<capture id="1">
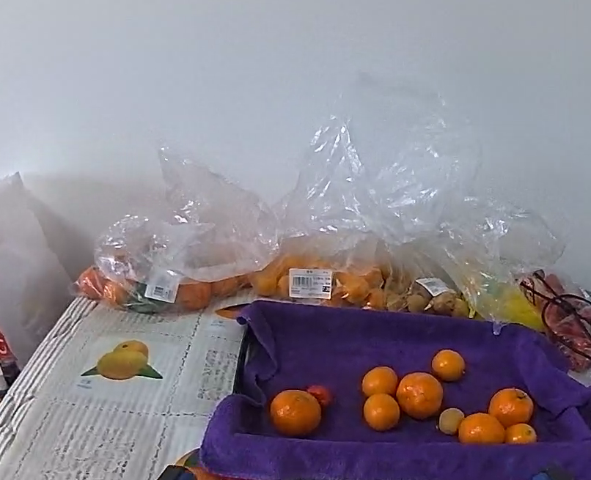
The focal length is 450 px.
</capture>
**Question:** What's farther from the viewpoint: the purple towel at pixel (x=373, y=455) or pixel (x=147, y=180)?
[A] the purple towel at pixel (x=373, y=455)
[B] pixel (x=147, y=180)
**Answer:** [B] pixel (x=147, y=180)

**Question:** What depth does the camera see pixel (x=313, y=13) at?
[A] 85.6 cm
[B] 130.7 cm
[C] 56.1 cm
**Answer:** [C] 56.1 cm

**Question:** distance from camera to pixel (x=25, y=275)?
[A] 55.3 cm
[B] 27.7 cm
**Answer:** [A] 55.3 cm

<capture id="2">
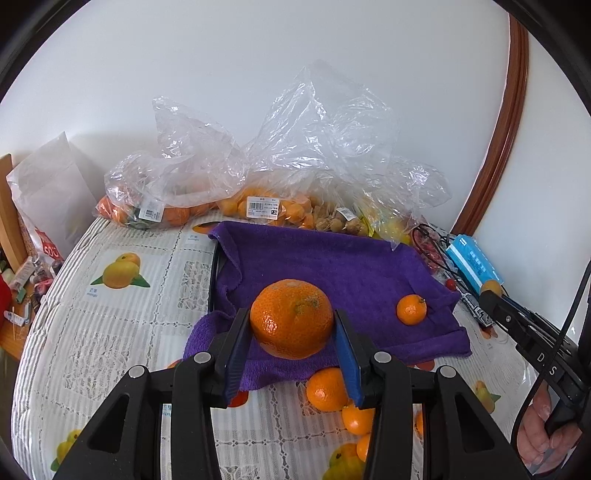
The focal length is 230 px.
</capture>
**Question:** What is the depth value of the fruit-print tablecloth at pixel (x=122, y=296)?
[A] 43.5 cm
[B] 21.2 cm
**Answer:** [B] 21.2 cm

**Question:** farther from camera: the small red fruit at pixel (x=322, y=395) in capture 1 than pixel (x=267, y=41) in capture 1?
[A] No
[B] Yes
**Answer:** [A] No

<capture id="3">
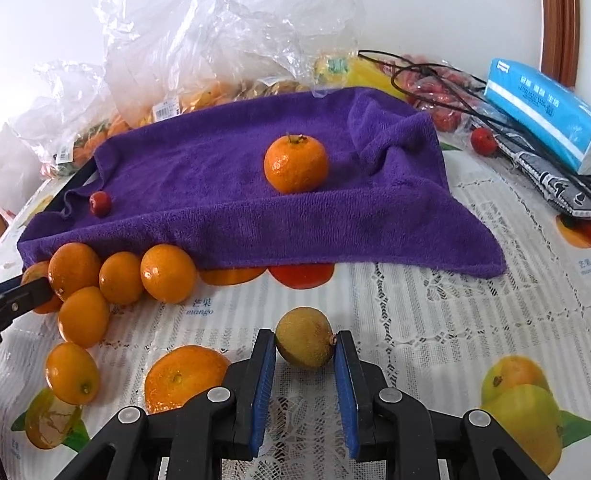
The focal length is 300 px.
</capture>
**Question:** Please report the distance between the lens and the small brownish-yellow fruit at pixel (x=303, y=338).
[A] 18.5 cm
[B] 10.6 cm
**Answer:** [B] 10.6 cm

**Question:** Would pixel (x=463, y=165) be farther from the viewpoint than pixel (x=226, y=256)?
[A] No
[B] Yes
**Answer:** [B] Yes

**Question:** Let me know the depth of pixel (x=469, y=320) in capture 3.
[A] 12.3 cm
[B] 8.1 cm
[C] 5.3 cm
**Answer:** [A] 12.3 cm

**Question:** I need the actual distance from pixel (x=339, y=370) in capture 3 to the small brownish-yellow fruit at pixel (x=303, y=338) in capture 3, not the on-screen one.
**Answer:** 1.9 cm

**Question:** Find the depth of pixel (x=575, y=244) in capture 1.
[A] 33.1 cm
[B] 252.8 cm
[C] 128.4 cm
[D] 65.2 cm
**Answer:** [D] 65.2 cm

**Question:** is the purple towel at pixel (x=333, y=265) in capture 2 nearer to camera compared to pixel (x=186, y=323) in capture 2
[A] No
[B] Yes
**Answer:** [A] No

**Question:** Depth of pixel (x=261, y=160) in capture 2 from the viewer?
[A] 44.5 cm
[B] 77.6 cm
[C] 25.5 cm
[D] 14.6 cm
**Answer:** [C] 25.5 cm

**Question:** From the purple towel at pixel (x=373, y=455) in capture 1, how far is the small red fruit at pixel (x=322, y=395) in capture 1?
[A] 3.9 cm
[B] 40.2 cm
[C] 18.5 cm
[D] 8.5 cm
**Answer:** [D] 8.5 cm

